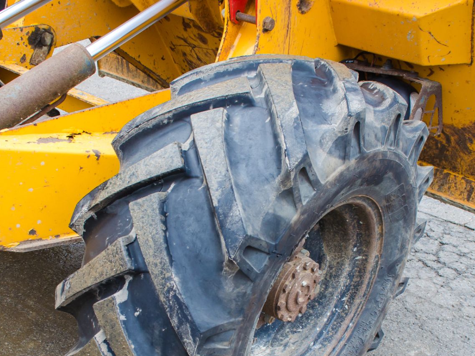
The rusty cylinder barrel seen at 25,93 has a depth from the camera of 76.4 in.
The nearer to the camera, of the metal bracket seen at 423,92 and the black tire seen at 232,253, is the black tire.
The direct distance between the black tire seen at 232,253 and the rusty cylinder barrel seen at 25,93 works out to 34.8 in.
